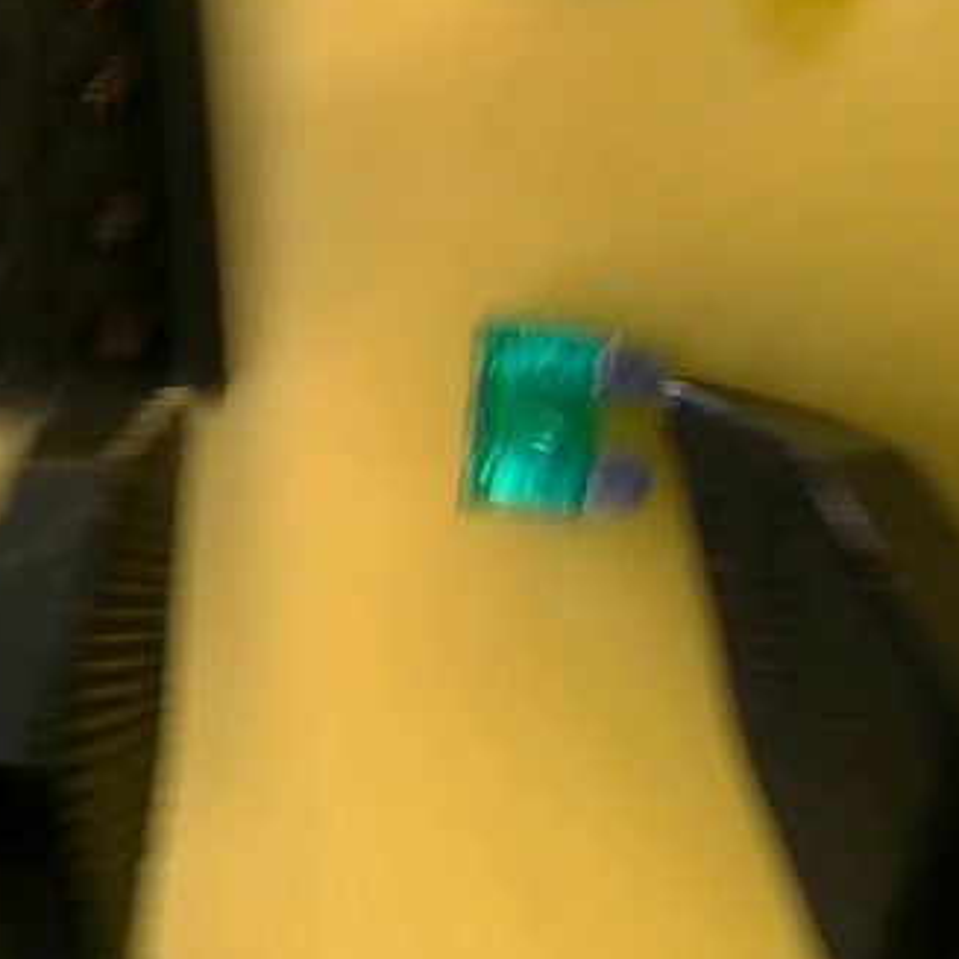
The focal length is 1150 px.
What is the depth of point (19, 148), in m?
0.14
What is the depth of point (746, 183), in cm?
9.6
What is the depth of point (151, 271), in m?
0.15
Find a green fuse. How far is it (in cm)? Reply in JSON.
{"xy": [546, 456], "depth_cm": 10.2}
